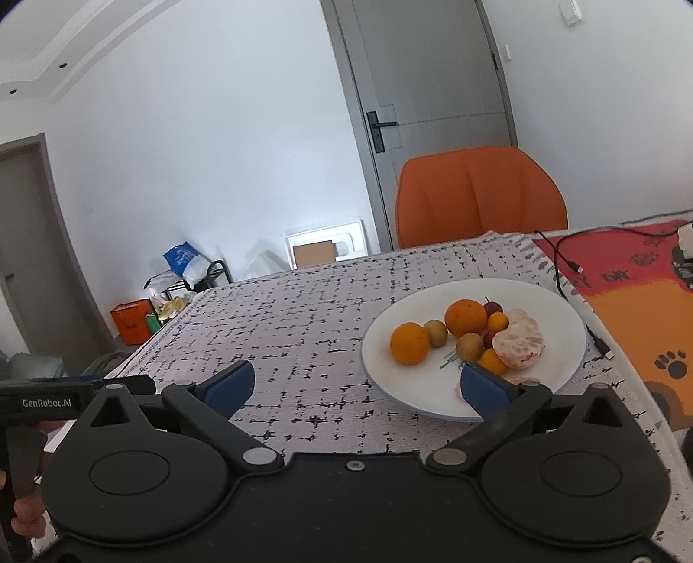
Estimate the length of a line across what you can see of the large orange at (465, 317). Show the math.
True size ~ 4.2 cm
Edge pixels: (444, 322), (486, 313)
Apparent size = sqrt((486 - 444)**2 + (322 - 313)**2) = 43 px
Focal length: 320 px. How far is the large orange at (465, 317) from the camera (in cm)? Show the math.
Depth = focal length * true size / apparent size = 320 * 4.2 / 43 = 31.3 cm
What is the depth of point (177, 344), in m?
0.462
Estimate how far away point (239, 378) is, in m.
0.112
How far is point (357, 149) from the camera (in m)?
1.643
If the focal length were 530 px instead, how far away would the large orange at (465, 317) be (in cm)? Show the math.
Depth = focal length * true size / apparent size = 530 * 4.2 / 43 = 51.8 cm
